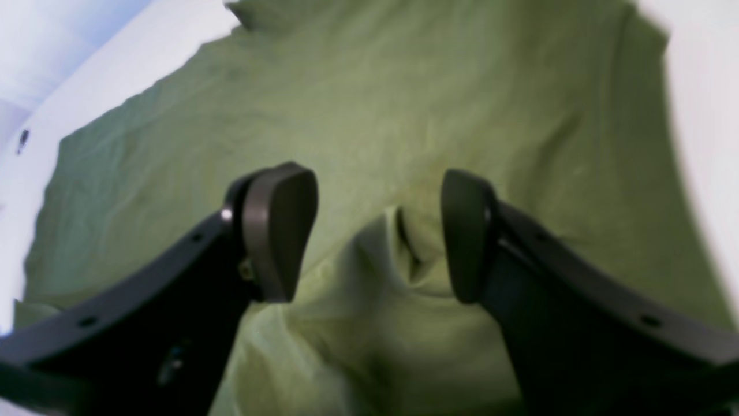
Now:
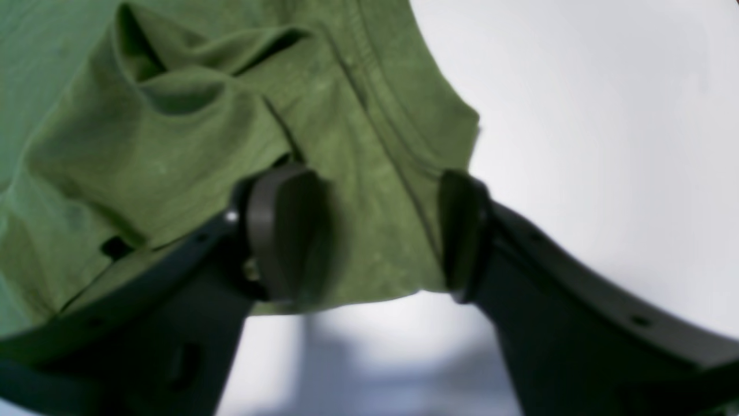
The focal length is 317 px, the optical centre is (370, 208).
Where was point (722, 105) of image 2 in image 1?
out of view
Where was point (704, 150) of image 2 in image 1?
out of view
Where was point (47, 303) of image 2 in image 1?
out of view
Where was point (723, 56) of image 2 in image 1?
out of view
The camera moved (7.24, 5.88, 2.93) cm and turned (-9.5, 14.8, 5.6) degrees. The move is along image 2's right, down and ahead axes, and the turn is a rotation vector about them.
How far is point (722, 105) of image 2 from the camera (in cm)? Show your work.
Same point in image 1: out of view, so can't triangulate
Estimated depth ≈ 14.1 cm
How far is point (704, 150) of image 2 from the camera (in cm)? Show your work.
Same point in image 1: out of view, so can't triangulate
Estimated depth ≈ 14.1 cm
